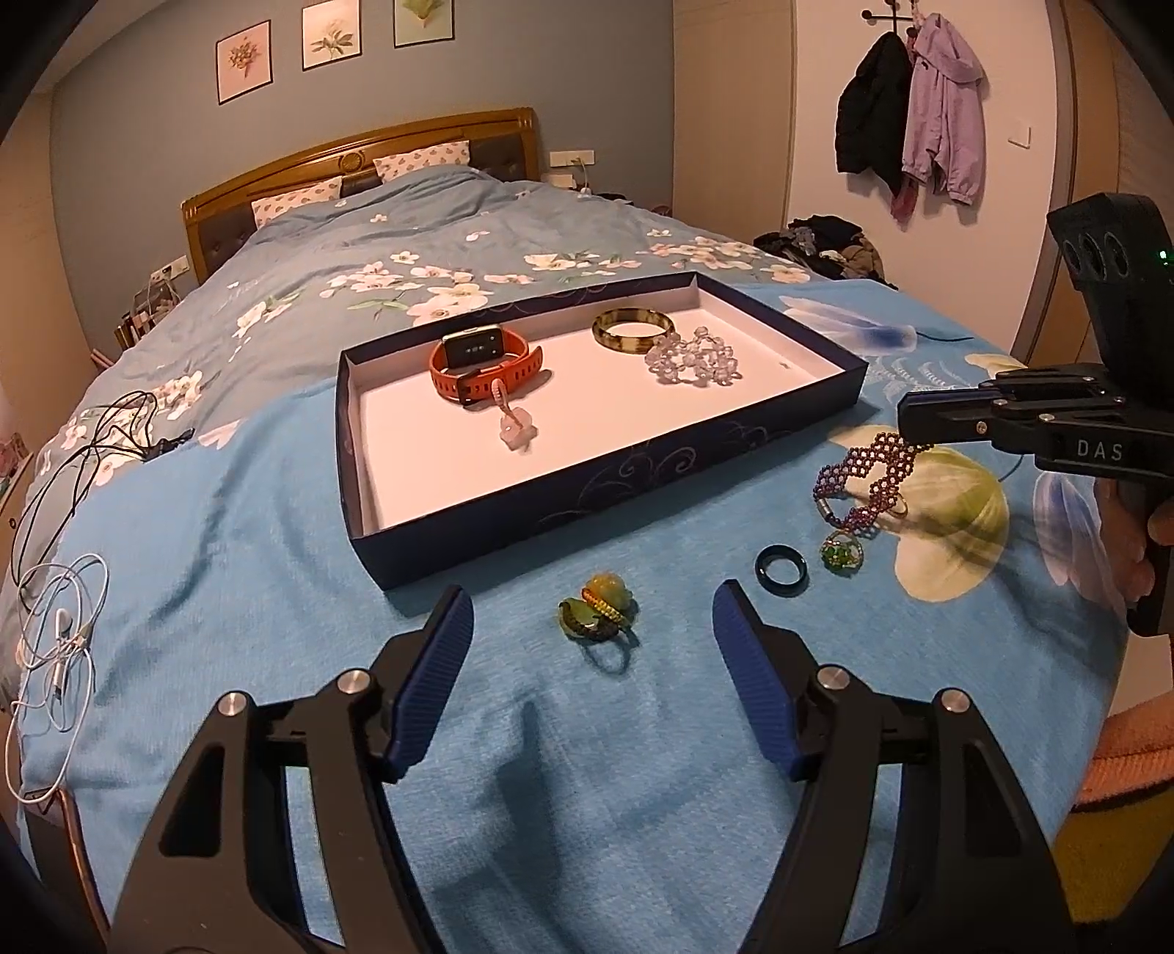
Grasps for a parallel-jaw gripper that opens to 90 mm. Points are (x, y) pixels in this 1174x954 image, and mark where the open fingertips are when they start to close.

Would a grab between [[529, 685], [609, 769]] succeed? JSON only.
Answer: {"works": false, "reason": "misses"}

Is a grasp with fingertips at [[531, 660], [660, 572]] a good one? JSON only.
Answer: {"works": false, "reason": "slips"}

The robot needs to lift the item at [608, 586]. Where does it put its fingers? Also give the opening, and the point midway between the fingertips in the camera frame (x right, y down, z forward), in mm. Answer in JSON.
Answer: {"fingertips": [[529, 611], [659, 612]], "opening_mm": 47, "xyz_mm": [1, 50, 157]}

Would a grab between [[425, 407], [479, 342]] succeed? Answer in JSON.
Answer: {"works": false, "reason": "blocked"}

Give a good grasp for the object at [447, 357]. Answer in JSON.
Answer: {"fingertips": [[439, 411], [555, 356]]}

